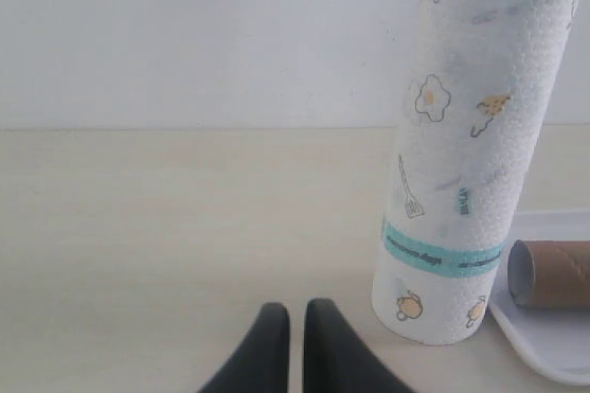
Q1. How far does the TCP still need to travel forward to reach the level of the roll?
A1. About 0.188 meters

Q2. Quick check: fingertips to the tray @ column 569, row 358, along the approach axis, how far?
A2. About 0.197 meters

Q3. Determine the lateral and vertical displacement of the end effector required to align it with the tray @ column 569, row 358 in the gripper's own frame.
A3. 0.181 meters to the right / 0.136 meters down

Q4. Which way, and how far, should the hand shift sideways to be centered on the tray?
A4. 0.181 meters to the right

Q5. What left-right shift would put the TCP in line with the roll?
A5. 0.091 meters to the right

